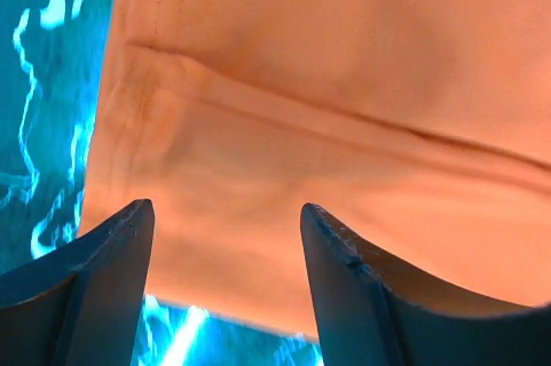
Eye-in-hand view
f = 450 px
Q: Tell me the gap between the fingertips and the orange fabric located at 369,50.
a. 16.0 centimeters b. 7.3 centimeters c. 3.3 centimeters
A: b.
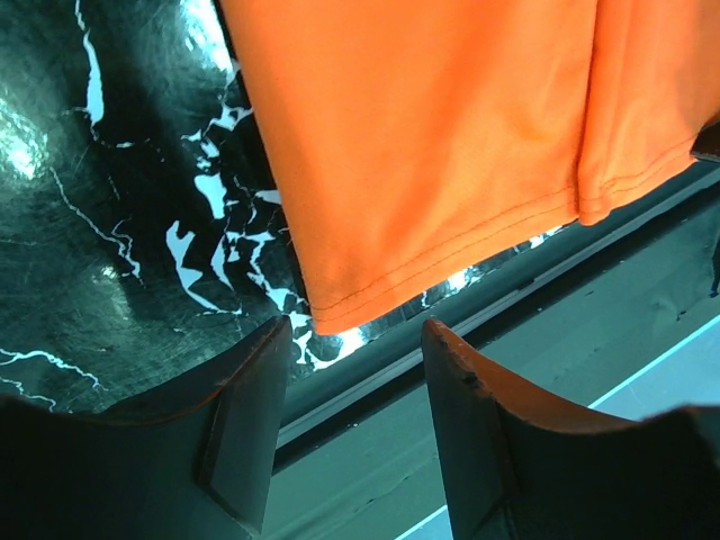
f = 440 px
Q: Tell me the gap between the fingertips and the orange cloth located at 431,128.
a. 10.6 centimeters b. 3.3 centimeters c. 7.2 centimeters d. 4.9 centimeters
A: c.
